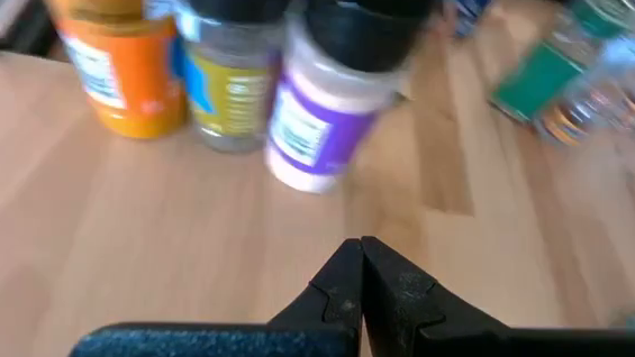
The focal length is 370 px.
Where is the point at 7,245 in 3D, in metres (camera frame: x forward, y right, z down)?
(0.154, -0.132, 0.028)

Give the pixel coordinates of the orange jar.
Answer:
(112, 57)

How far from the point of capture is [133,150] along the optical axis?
0.188 metres

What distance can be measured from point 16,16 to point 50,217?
0.549 ft

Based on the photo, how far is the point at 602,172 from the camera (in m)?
0.335

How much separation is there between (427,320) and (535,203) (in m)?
0.287

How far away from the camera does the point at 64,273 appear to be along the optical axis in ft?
0.505

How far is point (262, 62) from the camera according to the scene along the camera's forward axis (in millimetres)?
148

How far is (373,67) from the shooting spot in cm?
12.9

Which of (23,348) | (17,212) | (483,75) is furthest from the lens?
(483,75)

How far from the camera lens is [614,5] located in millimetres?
260

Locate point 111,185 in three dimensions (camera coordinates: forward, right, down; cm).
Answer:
(17.7, -9.9, 0.4)

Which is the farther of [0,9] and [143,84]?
[0,9]

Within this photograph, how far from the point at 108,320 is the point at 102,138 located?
0.299 feet

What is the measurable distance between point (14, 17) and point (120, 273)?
203 mm

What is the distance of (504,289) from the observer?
25.0cm

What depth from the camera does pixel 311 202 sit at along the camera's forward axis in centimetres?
19.7

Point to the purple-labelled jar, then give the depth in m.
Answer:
(320, 118), 0.150 m
